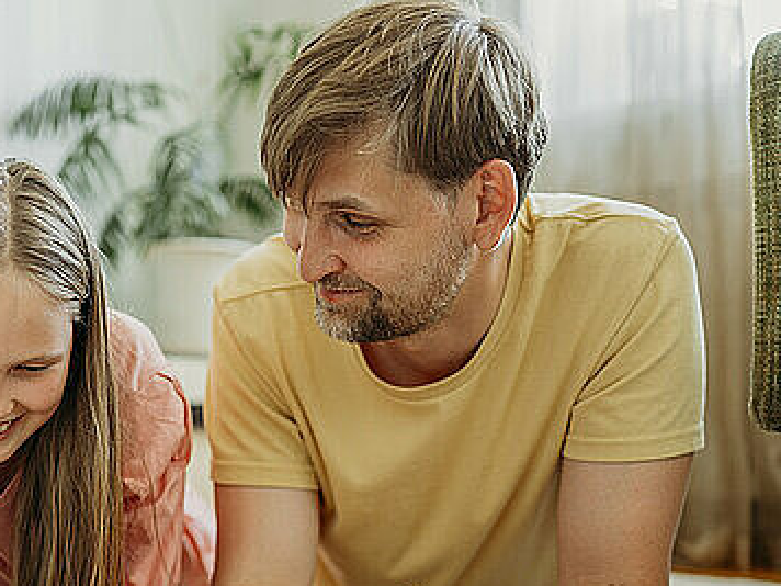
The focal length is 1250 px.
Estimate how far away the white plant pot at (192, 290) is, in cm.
248.6
